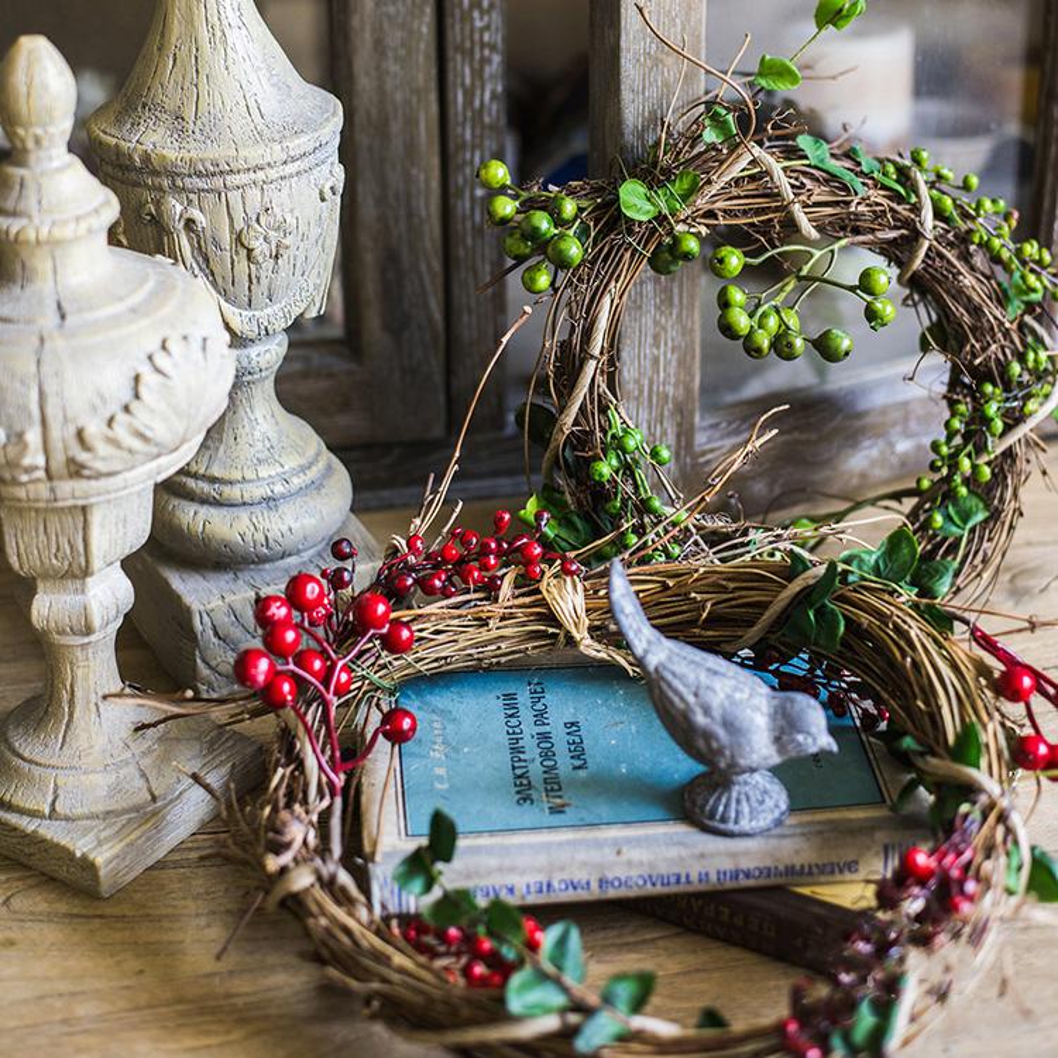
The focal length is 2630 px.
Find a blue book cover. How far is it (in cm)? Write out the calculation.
Location: (603, 797)
Edges: (370, 772), (920, 827)
Size in pixels = √((920 - 370)² + (827 - 772)²) = 553 px
True size ≈ 20.0 cm
Distance = focal length × true size / size in pixels = 2630 × 20.0 / 553 = 95.1 cm
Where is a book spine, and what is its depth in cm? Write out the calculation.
Location: (643, 872)
Edges: (373, 885), (897, 859)
Size in pixels = √((897 - 373)² + (885 - 859)²) = 525 px
True size ≈ 18.6 cm
Distance = focal length × true size / size in pixels = 2630 × 18.6 / 525 = 93.2 cm
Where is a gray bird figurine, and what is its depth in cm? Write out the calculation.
Location: (720, 722)
Edges: (610, 567), (787, 813)
Size in pixels = √((787 - 610)² + (813 - 567)²) = 303 px
True size ≈ 10.7 cm
Distance = focal length × true size / size in pixels = 2630 × 10.7 / 303 = 92.9 cm
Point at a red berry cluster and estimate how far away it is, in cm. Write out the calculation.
Location: (325, 652)
Edges: (333, 545), (339, 787)
Size in pixels = √((339 - 333)² + (787 - 545)²) = 242 px
True size ≈ 8.8 cm
Distance = focal length × true size / size in pixels = 2630 × 8.8 / 242 = 95.6 cm
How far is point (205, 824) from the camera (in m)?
1.025
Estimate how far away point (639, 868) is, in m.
0.931
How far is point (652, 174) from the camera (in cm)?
105.7
